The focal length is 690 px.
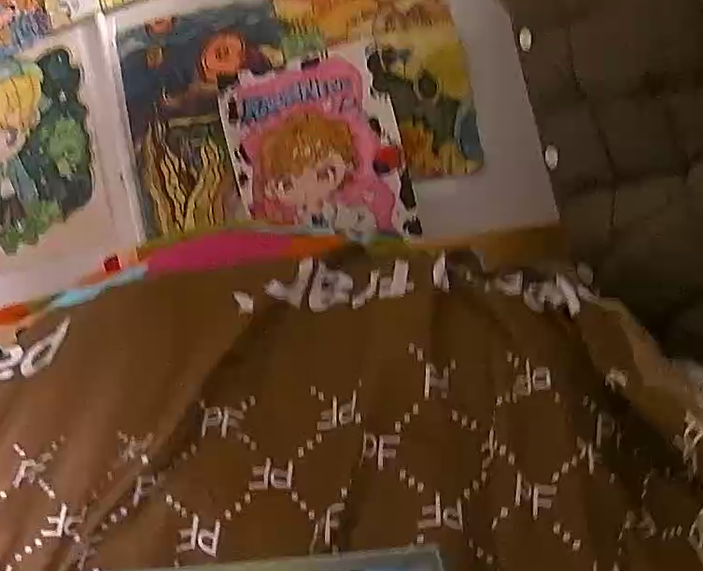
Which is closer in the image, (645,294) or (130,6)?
(645,294)

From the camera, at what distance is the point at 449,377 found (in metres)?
0.529

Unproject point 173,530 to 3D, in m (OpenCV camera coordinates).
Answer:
(-0.127, 0.173, 0.462)

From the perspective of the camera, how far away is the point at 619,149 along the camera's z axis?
668 mm

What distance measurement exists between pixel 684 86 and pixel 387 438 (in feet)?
1.406

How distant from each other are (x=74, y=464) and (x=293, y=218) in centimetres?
59.3

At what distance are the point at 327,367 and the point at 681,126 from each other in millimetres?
404

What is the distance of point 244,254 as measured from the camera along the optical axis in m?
0.731

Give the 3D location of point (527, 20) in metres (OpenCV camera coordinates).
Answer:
(0.202, -0.308, 0.736)

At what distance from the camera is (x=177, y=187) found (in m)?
1.057

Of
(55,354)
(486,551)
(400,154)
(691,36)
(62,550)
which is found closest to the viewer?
(486,551)

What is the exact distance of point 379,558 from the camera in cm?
39.6

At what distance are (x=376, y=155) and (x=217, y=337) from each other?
512 millimetres

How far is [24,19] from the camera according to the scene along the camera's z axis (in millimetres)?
1036

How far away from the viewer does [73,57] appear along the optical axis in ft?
3.428

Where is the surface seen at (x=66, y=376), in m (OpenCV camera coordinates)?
(-0.265, 0.079, 0.605)

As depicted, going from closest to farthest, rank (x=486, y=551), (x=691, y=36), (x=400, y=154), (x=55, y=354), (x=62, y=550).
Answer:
(x=486, y=551)
(x=62, y=550)
(x=691, y=36)
(x=55, y=354)
(x=400, y=154)

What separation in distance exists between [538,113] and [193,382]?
0.487m

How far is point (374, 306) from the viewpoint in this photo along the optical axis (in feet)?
2.035

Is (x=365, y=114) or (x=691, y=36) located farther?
(x=365, y=114)

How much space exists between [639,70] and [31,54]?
931 millimetres

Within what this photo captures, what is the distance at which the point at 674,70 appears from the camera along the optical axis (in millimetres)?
585
